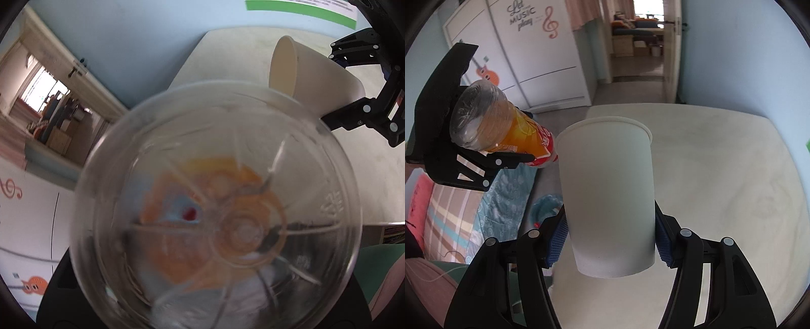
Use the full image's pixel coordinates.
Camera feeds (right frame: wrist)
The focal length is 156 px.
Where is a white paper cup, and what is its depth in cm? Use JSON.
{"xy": [607, 190], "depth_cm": 7.9}
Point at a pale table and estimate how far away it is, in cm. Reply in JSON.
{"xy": [720, 176], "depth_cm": 25.0}
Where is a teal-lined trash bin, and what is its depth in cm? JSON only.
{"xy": [545, 205], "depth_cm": 84.2}
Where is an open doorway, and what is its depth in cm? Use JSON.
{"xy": [638, 37], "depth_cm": 236.7}
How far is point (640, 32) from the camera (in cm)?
227.1
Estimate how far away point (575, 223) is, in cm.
8.4
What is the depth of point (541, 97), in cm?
159.8
